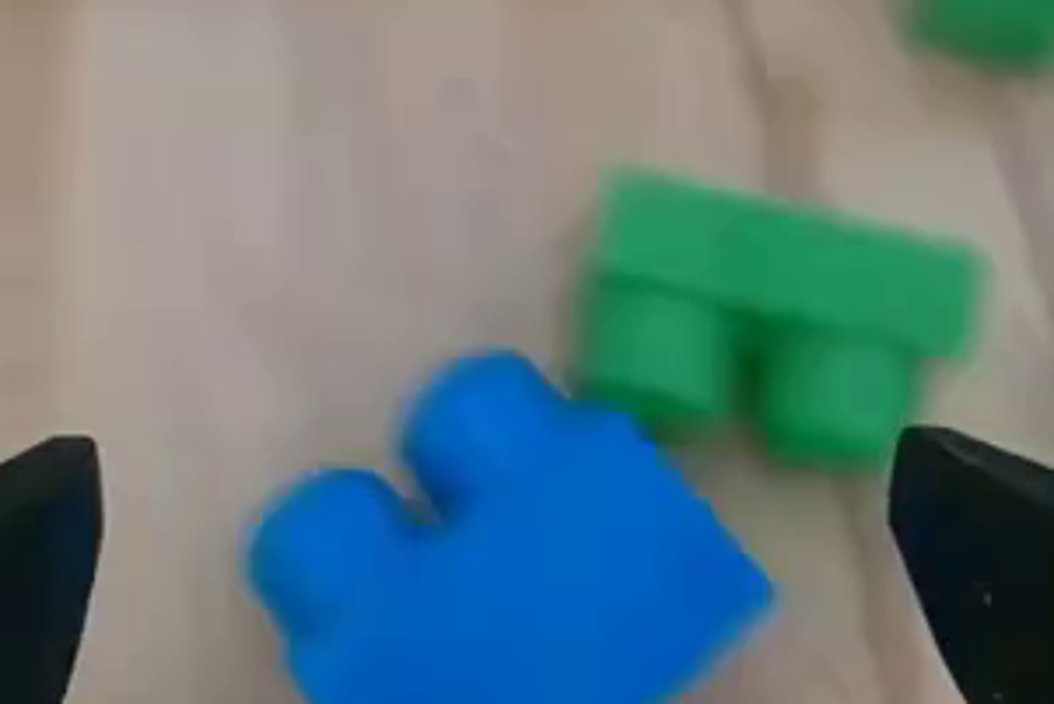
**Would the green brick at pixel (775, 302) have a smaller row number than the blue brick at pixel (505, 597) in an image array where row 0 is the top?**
Yes.

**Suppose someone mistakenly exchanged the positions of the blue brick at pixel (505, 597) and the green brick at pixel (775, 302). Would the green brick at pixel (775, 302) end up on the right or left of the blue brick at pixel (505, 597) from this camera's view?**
Left.

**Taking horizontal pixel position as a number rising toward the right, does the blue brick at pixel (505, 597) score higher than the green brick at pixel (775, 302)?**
No.

